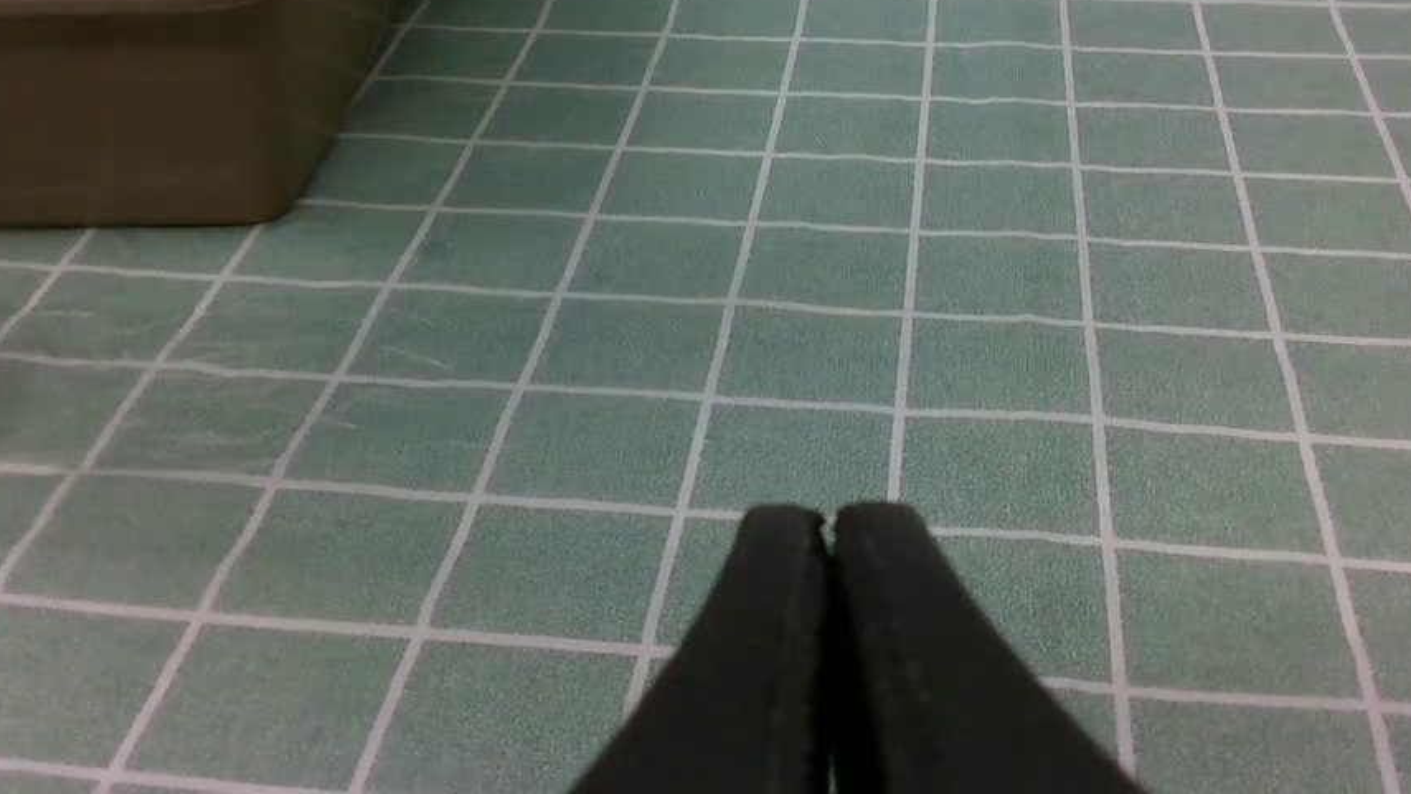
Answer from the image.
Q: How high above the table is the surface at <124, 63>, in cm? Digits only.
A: 6.6
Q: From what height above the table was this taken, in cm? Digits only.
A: 25.1
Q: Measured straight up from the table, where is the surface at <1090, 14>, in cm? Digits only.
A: 0.0
